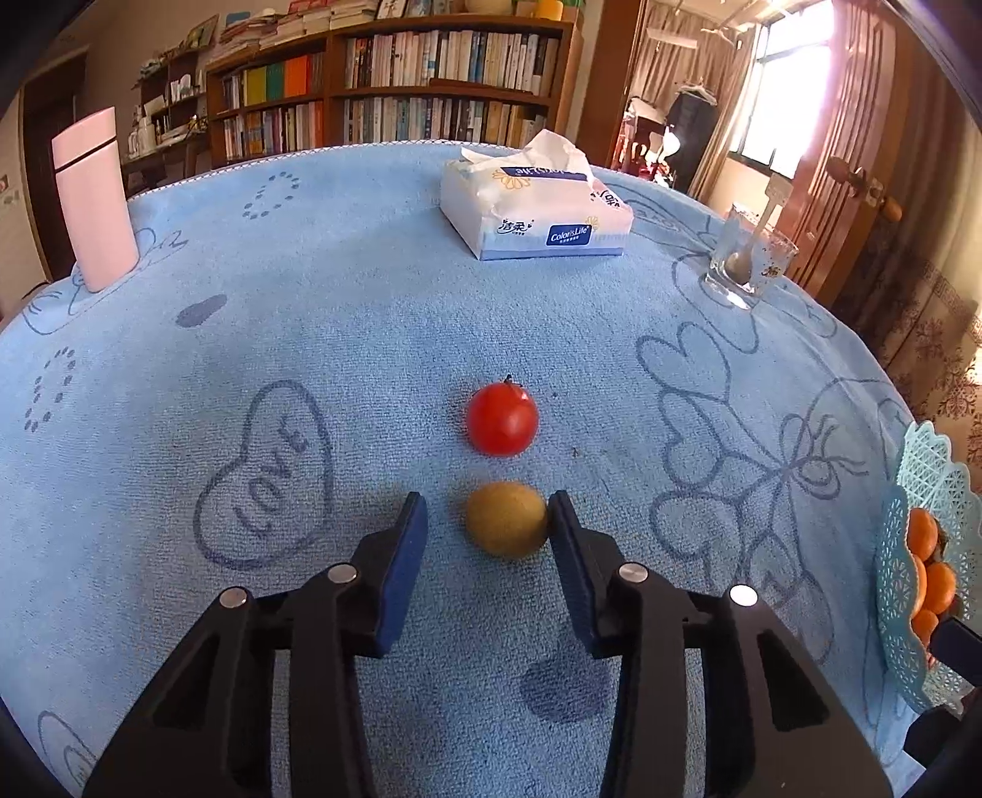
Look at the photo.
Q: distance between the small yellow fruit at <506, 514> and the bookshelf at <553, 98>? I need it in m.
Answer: 1.110 meters
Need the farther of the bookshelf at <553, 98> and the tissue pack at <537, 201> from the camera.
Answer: The bookshelf
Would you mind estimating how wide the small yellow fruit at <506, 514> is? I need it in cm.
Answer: 2.5 centimeters
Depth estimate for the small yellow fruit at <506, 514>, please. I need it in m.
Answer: 0.111 meters
